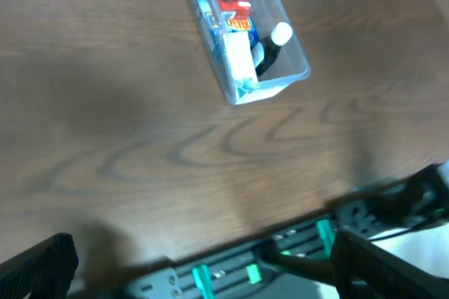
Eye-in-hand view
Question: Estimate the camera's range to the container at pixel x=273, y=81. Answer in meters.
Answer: roughly 0.437 meters

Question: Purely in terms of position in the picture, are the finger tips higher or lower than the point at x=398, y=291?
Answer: higher

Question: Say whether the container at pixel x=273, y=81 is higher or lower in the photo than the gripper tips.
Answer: higher

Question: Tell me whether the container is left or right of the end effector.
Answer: right

